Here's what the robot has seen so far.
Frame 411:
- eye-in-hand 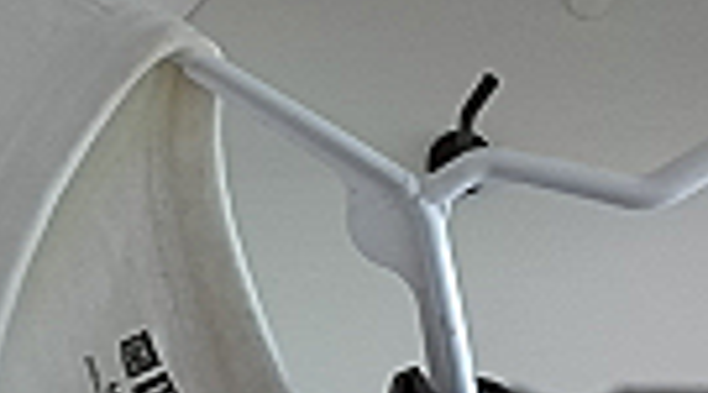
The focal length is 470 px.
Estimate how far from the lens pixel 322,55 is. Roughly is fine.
317mm

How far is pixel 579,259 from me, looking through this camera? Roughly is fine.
279mm

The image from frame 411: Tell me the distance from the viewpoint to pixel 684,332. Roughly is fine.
265mm

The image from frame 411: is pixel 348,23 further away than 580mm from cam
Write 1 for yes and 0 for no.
0

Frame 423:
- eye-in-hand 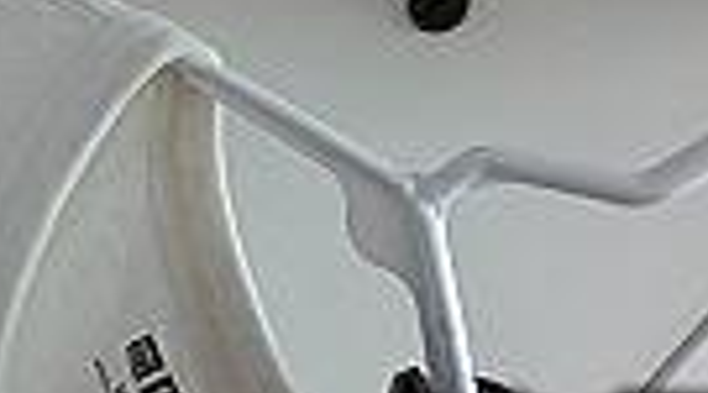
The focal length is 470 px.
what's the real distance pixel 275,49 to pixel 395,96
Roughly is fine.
85mm

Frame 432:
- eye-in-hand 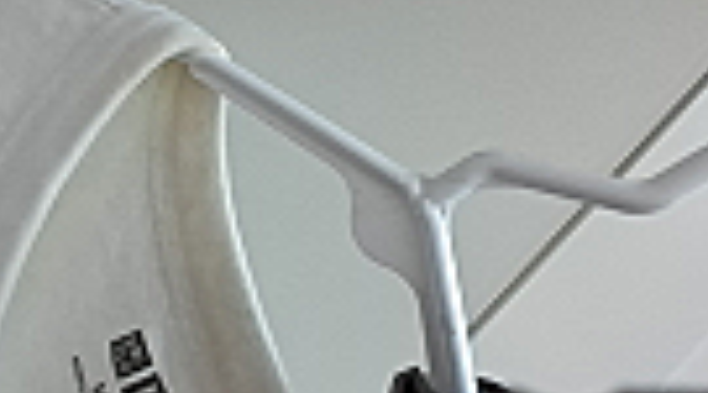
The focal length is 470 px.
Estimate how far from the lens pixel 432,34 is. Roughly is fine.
299mm

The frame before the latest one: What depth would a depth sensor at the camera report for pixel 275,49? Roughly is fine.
308mm

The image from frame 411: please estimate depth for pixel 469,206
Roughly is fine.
292mm

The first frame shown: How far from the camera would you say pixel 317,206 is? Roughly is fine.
299mm

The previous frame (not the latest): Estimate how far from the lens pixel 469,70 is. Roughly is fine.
303mm

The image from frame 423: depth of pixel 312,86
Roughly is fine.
305mm

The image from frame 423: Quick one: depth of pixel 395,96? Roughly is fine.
305mm

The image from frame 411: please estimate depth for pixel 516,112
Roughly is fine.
298mm

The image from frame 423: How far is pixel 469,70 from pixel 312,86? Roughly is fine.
102mm

